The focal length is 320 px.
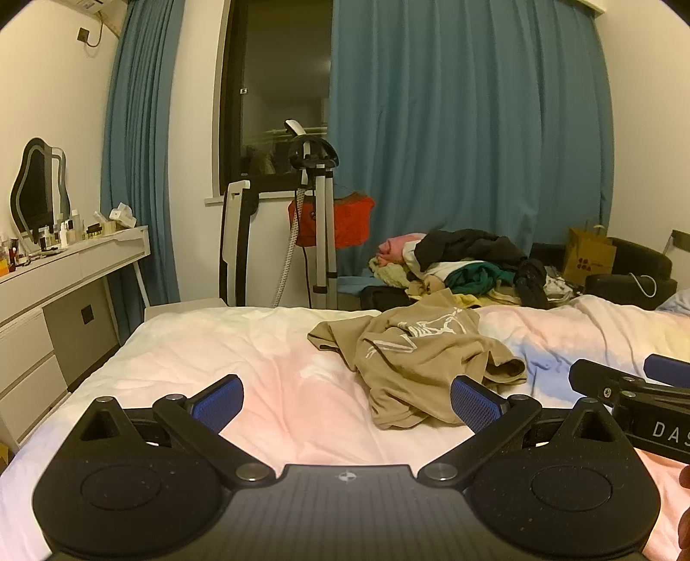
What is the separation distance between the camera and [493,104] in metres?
1.300

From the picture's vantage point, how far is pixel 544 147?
1358 millimetres

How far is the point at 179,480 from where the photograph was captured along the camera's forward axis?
5.1 centimetres

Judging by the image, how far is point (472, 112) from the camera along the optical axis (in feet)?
4.319

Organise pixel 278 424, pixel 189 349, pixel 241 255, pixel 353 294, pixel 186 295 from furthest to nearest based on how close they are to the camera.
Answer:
pixel 186 295 > pixel 353 294 > pixel 241 255 > pixel 189 349 > pixel 278 424

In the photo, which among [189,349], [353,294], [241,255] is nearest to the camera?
[189,349]

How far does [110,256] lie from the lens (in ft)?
3.737

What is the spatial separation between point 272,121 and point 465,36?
1.160 metres

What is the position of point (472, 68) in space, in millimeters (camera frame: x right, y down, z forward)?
(627, -1177, 1224)

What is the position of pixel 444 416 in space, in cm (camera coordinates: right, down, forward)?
(11.0, 13.2, 34.3)

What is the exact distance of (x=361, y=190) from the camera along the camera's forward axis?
4.774 ft

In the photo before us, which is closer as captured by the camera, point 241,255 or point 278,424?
point 278,424

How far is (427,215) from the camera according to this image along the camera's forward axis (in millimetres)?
1519

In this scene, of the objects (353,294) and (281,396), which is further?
(353,294)

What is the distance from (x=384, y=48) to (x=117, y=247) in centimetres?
158.2

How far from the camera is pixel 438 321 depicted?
475 millimetres

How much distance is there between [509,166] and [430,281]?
802mm

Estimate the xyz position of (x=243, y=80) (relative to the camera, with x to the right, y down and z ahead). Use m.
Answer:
(-0.597, -1.252, 1.438)

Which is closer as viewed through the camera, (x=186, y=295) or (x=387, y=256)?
(x=387, y=256)

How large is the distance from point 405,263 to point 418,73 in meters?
0.965

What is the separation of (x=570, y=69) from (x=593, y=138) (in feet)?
1.464

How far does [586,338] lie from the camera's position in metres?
0.509

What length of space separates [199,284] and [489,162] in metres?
1.684
